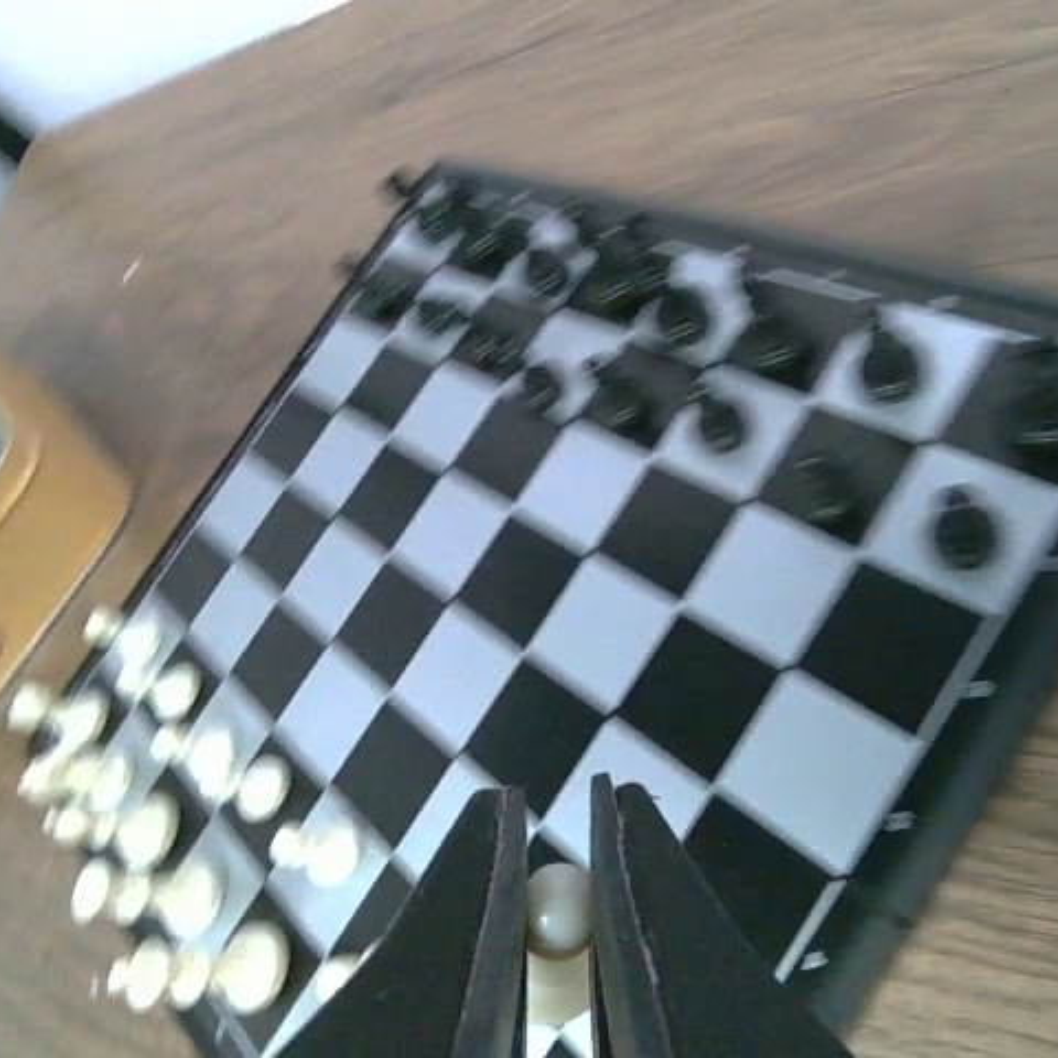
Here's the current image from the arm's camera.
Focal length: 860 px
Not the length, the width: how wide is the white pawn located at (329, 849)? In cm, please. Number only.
1.6

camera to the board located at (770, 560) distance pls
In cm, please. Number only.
21.0

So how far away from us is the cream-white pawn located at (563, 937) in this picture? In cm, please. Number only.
8.5

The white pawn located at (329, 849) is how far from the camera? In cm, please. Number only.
23.2

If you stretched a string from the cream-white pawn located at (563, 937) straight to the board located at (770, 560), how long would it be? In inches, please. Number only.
5.5

